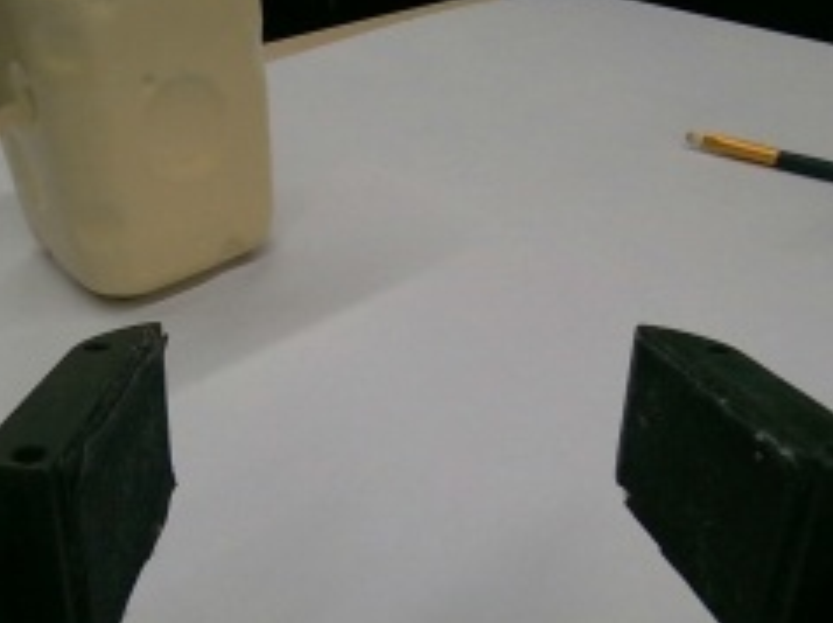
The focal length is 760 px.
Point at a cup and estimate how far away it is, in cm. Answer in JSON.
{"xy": [113, 36], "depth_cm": 22.1}
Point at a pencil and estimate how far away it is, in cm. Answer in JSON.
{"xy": [715, 141], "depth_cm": 37.7}
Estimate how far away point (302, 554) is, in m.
0.194
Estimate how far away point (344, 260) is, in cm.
30.4
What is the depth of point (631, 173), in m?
0.366
